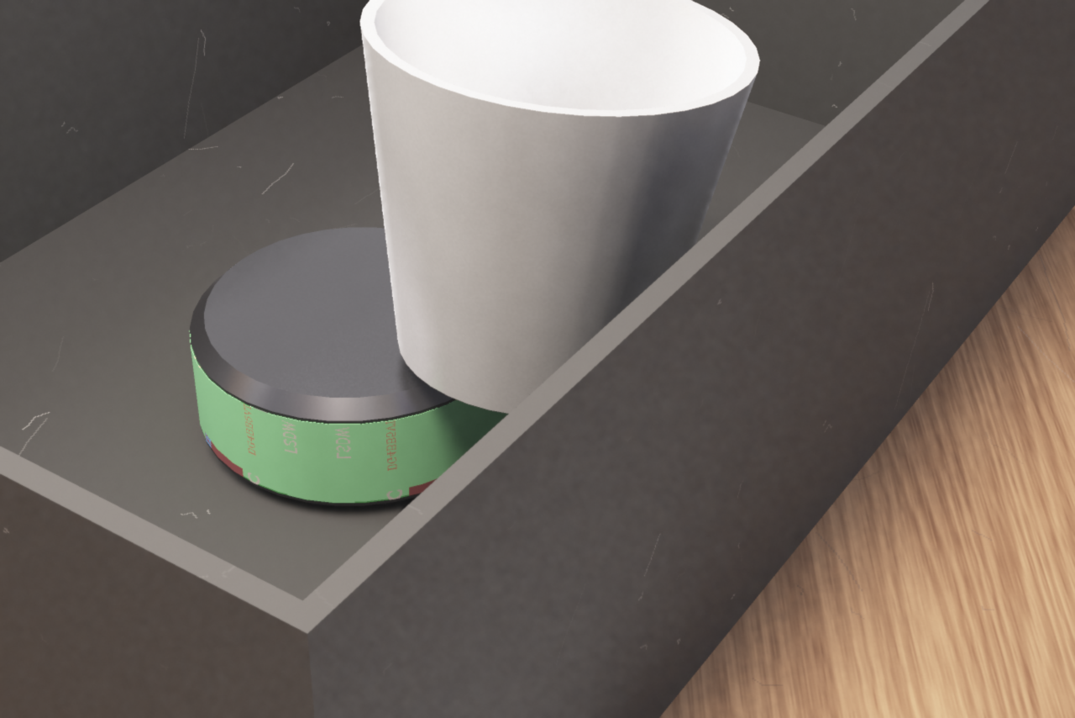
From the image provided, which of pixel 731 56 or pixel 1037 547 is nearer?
pixel 731 56

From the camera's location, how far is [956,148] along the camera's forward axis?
0.45 m

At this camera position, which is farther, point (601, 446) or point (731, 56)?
point (731, 56)

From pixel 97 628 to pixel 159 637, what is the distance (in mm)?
16

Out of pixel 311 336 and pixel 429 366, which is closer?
pixel 429 366

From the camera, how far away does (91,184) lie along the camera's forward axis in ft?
1.86

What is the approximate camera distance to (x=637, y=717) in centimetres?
39.3

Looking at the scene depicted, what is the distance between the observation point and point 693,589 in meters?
0.40

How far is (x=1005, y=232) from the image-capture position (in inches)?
20.51

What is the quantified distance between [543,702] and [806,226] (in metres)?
0.11

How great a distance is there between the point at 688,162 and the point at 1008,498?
0.474 feet

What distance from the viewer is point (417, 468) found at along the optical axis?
449 millimetres

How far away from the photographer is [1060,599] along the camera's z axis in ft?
1.45

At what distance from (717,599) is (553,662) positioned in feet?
0.27

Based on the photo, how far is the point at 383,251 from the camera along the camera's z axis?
48.8cm

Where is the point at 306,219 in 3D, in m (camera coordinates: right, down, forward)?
(-0.072, -0.044, 0.566)

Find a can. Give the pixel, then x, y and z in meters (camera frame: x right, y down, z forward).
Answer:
(321, 377), at (-0.053, 0.005, 0.442)

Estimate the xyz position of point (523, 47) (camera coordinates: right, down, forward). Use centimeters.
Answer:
(-0.3, -7.8, 45.0)
